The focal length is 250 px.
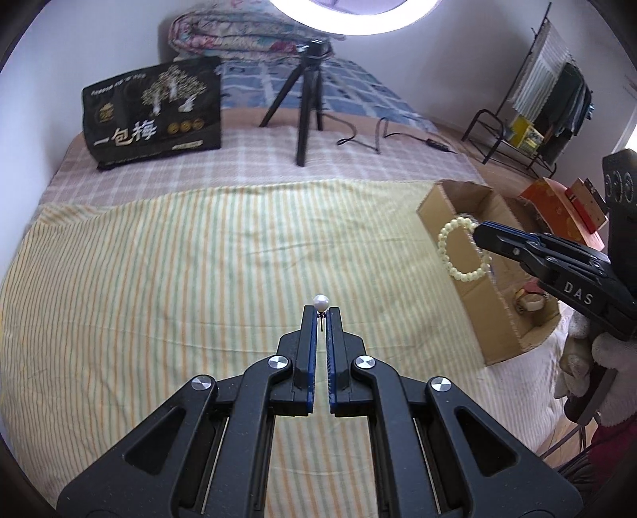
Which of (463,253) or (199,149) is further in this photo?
(199,149)

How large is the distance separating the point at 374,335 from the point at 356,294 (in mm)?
47

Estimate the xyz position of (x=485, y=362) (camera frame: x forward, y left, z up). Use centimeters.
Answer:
(22.8, -20.5, -13.6)

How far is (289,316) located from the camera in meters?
0.219

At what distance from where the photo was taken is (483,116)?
4.913ft

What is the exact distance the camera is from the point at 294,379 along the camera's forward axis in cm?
6.9

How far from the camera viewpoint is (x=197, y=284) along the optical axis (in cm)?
21.4

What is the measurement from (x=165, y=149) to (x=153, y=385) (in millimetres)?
322

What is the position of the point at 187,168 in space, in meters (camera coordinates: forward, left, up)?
(0.304, 0.191, 0.120)

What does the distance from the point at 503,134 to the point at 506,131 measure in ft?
0.755

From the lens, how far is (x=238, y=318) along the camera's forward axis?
20.7cm

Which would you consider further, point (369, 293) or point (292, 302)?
point (369, 293)

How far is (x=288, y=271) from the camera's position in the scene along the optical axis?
24.7 centimetres

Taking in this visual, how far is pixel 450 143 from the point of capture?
1.966ft

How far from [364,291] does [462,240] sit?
139 mm

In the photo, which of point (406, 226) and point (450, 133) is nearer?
point (406, 226)

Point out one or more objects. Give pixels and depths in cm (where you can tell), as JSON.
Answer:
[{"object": "striped cloth", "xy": [199, 259], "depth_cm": 23.0}, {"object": "pearl earring", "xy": [321, 302], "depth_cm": 12.3}, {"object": "pale bead bracelet", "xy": [464, 247]}]

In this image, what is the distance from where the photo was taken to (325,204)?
0.312 m
